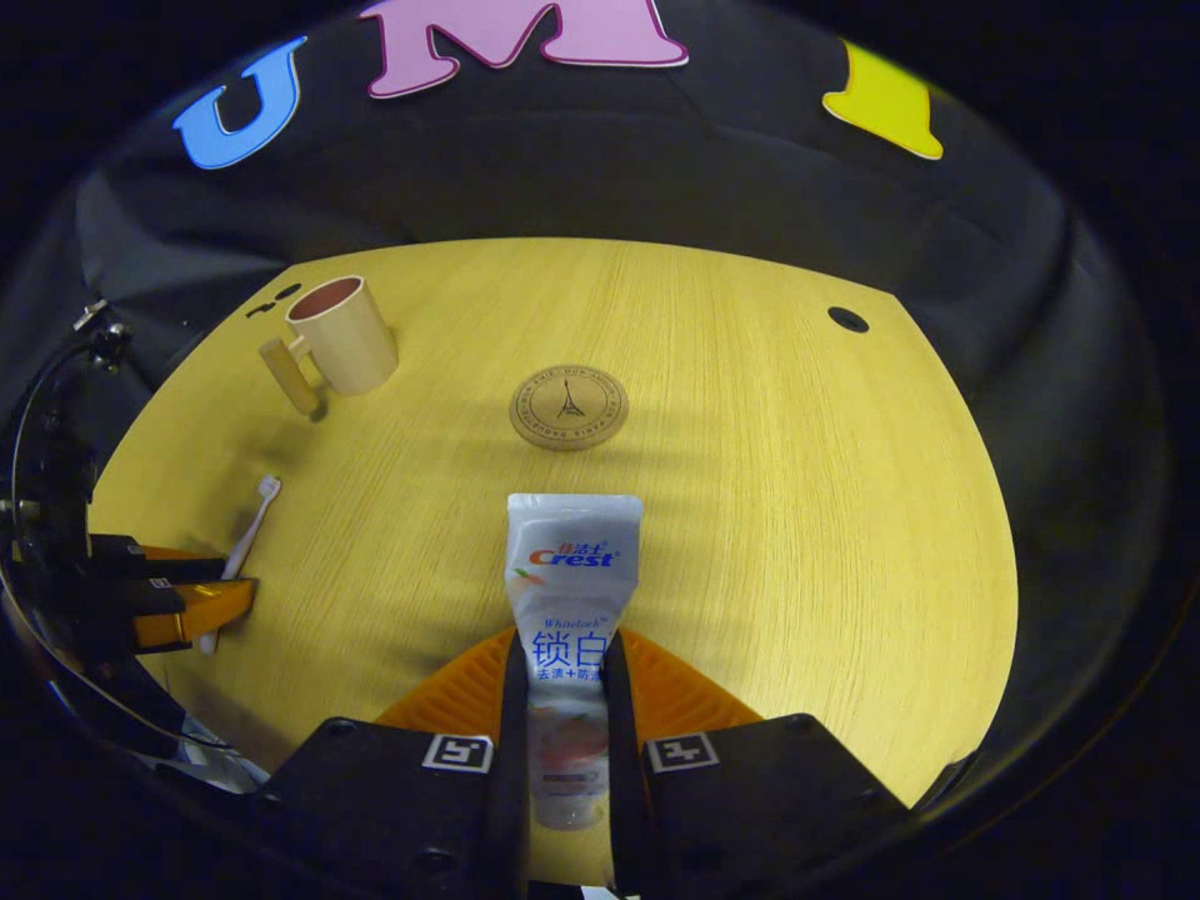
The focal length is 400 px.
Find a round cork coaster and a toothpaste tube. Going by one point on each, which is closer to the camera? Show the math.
Round cork coaster: pixel (569, 401), depth: about 31.0 cm
Toothpaste tube: pixel (575, 529), depth: about 14.0 cm
Compare the depths: 14.0 < 31.0
Closer: toothpaste tube
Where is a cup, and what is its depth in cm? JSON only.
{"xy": [341, 333], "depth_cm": 28.7}
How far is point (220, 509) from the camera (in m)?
0.278
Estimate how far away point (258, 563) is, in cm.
24.4
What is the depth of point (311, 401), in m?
0.300
